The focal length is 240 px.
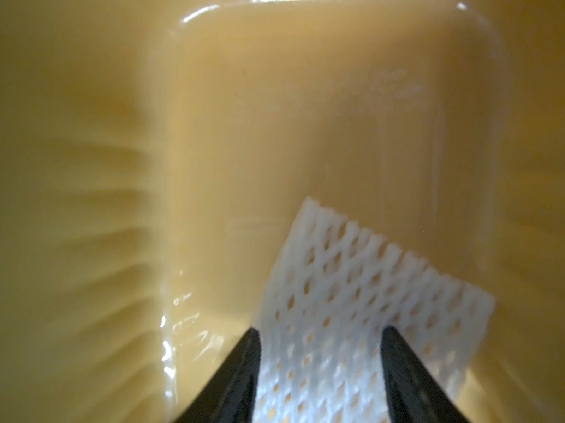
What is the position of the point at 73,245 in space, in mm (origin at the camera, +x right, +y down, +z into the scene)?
(-68, 10, 88)

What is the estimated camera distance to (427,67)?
0.08m

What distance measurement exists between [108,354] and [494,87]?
0.17m

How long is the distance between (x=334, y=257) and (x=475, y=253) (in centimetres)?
5.3

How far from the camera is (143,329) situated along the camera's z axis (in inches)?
4.60

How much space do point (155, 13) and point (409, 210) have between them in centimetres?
11.6

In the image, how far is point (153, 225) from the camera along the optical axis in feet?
0.37

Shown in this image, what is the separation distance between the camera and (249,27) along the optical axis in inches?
3.62

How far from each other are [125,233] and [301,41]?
9.8 centimetres

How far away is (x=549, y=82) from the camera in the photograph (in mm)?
59

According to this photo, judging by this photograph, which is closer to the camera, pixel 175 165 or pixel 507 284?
pixel 507 284

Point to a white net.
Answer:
(360, 293)

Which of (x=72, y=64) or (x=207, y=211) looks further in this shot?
(x=207, y=211)

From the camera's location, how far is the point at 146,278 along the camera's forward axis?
115mm

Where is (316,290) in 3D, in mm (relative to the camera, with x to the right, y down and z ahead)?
(15, 30, 96)

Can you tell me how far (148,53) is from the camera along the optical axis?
0.322 ft

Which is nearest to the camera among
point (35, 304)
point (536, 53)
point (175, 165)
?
point (536, 53)

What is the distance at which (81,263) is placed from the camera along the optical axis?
0.09 meters

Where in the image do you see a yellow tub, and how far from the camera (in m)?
[293,109], 0.094 m
